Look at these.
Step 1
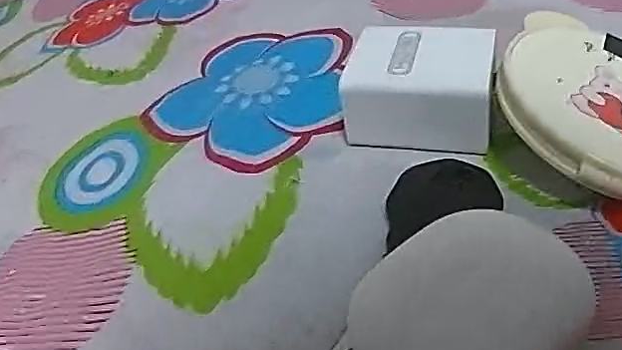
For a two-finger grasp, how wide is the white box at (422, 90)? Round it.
2 inches
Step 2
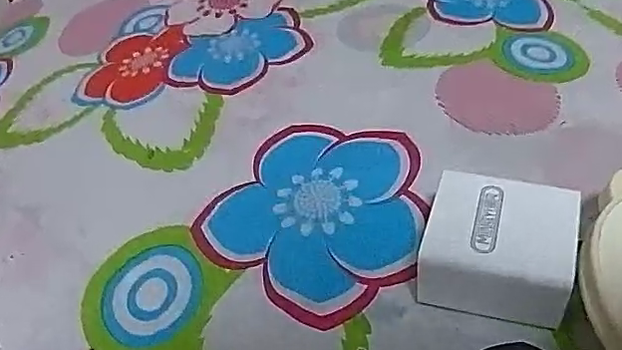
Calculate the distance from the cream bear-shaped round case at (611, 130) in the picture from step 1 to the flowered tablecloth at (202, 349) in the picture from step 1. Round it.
5 inches
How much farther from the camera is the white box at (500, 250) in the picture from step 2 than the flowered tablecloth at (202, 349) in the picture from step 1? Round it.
1 inch
